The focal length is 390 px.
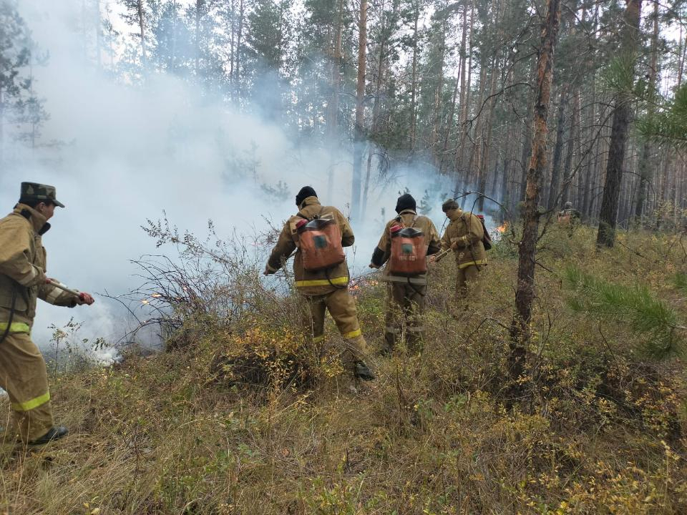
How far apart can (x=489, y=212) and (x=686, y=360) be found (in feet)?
57.0

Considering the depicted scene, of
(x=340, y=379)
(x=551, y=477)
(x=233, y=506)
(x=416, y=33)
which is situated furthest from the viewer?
(x=416, y=33)

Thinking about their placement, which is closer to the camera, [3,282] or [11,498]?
[11,498]

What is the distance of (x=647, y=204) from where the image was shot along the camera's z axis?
27953 millimetres

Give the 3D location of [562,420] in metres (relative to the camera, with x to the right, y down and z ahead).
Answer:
(1.44, 1.07, 2.54)

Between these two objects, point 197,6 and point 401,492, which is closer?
point 401,492

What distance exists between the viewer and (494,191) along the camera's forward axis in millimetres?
28328

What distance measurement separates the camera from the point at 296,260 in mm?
3861

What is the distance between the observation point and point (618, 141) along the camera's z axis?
314 inches

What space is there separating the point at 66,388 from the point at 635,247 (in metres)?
9.70

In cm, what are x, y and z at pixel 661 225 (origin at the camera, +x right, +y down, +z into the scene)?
(802, -80, 974)

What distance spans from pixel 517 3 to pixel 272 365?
1317 centimetres

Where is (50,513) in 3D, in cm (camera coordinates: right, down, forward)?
(-136, 119, 179)

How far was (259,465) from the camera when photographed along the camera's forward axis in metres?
2.13

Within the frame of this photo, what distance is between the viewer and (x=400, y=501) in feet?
6.41

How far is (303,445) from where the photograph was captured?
244 cm

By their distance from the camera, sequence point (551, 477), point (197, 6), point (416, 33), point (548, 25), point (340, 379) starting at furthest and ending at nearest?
point (197, 6), point (416, 33), point (340, 379), point (548, 25), point (551, 477)

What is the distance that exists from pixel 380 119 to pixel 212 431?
13.2 metres

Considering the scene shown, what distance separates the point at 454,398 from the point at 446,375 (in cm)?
44

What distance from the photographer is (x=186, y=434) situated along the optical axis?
2.46 metres

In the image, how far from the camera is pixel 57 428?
2.57 metres

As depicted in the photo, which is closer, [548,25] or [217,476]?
[217,476]

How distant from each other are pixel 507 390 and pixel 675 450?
3.20 ft
